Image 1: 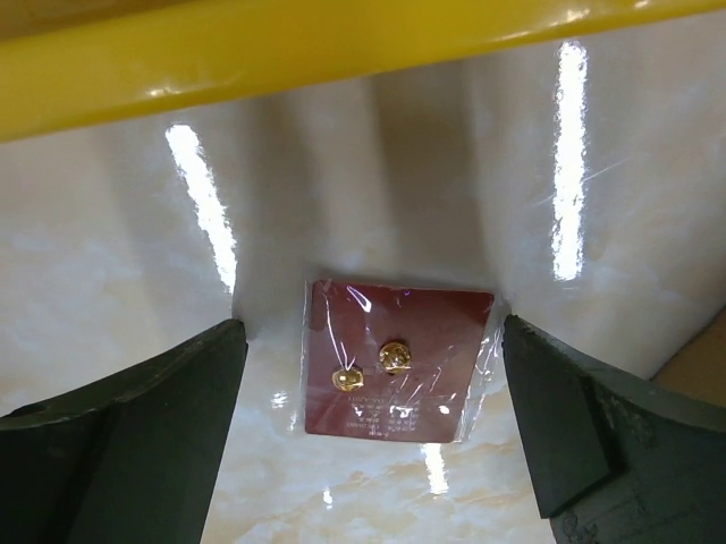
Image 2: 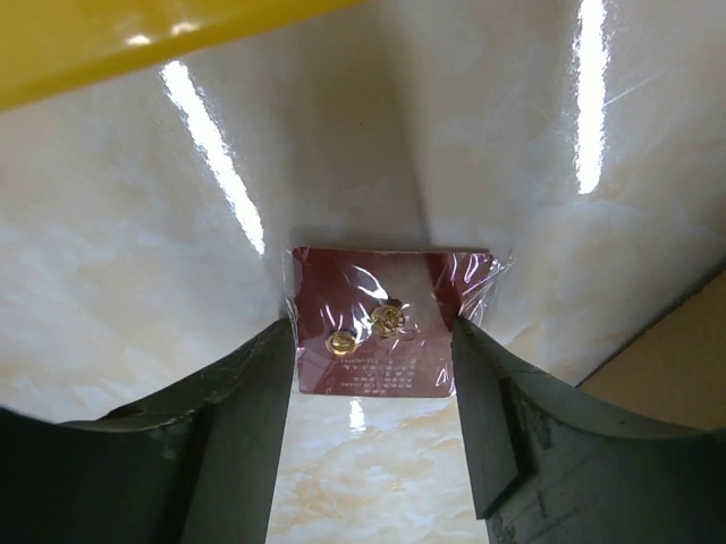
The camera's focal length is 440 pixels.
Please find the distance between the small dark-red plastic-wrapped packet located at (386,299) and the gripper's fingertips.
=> roughly 1.6 centimeters
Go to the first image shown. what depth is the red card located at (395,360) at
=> roughly 15.4 centimeters
